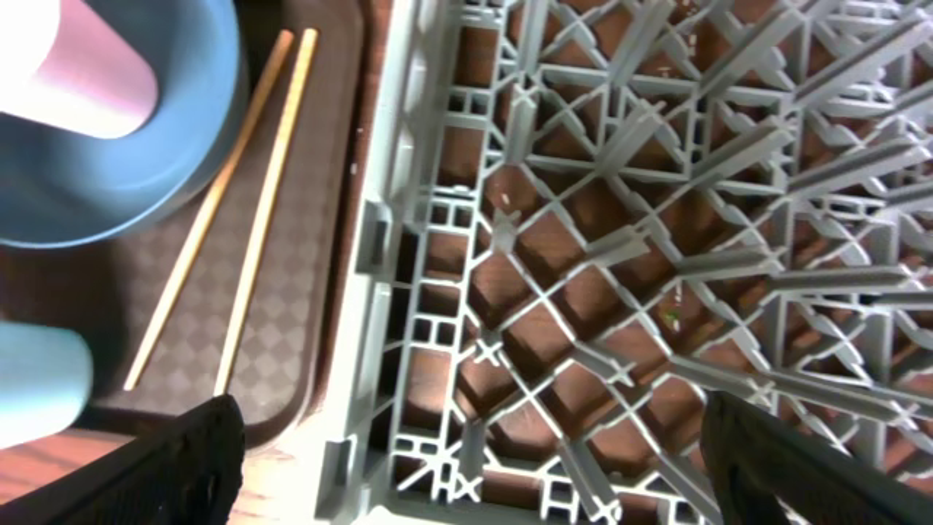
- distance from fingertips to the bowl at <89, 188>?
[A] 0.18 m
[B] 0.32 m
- [B]
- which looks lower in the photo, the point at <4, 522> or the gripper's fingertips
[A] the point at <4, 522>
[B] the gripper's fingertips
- [A]
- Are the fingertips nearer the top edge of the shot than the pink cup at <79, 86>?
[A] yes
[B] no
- [B]
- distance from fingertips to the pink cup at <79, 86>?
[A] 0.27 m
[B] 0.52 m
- [A]
